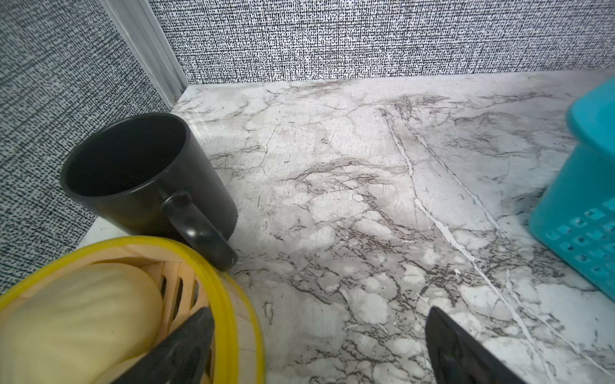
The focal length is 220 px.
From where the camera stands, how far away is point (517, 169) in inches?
9.20

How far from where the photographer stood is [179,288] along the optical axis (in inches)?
5.64

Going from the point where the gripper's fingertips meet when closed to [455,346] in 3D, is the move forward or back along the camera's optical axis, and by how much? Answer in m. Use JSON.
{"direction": "back", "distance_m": 0.022}

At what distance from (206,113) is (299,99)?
0.148 meters

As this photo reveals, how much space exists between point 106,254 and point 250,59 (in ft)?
1.153

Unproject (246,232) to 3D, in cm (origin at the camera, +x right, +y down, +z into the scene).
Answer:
(-6.4, 3.5, 20.8)

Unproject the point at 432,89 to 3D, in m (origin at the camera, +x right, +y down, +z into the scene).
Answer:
(0.186, -0.155, 0.336)

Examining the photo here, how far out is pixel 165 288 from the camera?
143 millimetres

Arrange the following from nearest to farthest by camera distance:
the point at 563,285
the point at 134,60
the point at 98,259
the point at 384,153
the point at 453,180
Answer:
the point at 98,259
the point at 563,285
the point at 453,180
the point at 384,153
the point at 134,60

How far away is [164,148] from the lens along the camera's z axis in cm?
17.7

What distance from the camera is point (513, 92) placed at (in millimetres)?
315

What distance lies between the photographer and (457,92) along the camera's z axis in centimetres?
32.6

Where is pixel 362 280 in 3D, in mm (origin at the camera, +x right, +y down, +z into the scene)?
(41, 67, 179)

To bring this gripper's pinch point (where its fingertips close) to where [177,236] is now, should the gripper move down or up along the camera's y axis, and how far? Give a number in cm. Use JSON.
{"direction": "up", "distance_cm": 2.3}

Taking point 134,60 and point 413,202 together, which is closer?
point 413,202

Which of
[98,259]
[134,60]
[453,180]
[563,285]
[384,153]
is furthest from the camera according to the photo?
[134,60]

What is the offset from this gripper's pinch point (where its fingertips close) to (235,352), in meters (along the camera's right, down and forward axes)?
(-0.038, 0.022, 0.009)

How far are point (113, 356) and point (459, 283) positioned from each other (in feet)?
0.740

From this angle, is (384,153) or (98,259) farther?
(384,153)

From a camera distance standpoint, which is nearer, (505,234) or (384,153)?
(505,234)

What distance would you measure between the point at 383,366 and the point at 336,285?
0.058m

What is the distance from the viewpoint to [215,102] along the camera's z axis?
353mm

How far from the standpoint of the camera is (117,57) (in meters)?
0.306

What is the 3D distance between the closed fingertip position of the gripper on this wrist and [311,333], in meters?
0.079

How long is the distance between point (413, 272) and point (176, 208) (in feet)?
0.602

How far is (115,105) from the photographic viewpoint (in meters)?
0.302

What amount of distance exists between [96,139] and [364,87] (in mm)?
335
